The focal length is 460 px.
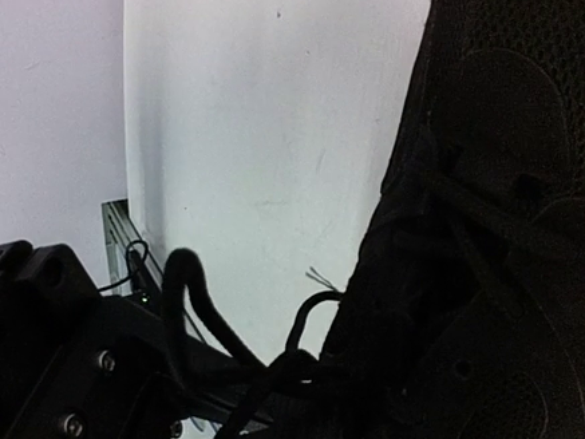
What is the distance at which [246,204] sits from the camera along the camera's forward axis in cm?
32.4

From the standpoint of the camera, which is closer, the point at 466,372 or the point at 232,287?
the point at 466,372

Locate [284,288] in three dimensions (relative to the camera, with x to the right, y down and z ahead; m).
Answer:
(-0.005, 0.046, 0.303)

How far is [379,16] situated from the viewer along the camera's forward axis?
0.18 meters

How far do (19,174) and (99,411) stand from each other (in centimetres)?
54.5

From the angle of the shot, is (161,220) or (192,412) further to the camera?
(161,220)

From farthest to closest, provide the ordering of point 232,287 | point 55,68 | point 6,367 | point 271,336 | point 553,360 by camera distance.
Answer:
point 55,68
point 232,287
point 271,336
point 6,367
point 553,360

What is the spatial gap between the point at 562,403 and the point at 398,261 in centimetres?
4.7

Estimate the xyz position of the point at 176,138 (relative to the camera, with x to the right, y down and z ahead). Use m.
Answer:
(-0.109, -0.077, 0.421)

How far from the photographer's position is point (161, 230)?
20.40 inches

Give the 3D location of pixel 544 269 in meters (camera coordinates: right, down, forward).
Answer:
(0.045, 0.008, 0.073)

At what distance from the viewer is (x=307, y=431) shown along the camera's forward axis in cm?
9.4

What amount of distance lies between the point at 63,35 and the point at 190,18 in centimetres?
24.3

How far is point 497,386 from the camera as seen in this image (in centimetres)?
8.1

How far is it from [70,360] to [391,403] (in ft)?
0.27

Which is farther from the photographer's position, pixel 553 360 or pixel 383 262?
pixel 383 262

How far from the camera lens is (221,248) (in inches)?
14.89

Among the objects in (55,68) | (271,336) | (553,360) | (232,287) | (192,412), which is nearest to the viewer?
(553,360)

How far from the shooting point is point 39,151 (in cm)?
53.7

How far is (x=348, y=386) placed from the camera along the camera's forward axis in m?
0.10

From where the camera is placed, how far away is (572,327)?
73mm

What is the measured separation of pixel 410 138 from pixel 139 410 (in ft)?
0.34

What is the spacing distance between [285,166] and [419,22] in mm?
126
